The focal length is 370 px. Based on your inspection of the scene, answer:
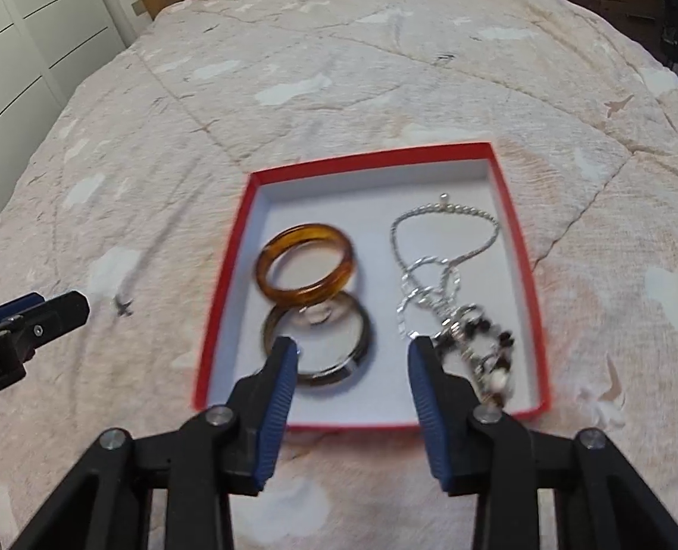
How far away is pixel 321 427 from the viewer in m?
0.183

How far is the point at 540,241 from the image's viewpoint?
23.8 centimetres

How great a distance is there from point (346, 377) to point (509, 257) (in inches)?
5.42

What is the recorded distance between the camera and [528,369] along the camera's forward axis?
0.192 metres

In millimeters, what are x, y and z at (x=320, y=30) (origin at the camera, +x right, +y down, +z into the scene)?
(-42, -492, 617)

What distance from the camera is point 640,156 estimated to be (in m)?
0.249

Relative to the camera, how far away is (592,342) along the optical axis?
0.607 feet

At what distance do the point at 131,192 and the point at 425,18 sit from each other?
1.927 ft

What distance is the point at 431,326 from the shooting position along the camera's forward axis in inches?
9.17

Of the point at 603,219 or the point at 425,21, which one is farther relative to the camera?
the point at 425,21

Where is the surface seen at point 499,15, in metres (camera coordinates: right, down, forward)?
(0.298, -0.482, 0.505)

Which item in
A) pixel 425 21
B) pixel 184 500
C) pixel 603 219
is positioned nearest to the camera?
pixel 184 500

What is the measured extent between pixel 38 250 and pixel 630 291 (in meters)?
0.711

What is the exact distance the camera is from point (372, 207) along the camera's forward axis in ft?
0.976

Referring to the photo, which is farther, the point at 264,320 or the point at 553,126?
the point at 553,126

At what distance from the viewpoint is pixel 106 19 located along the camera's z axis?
1.299m

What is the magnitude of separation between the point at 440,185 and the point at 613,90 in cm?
27.9

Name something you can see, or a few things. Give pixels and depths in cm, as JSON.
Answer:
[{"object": "quilt", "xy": [656, 206], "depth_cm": 21.6}]
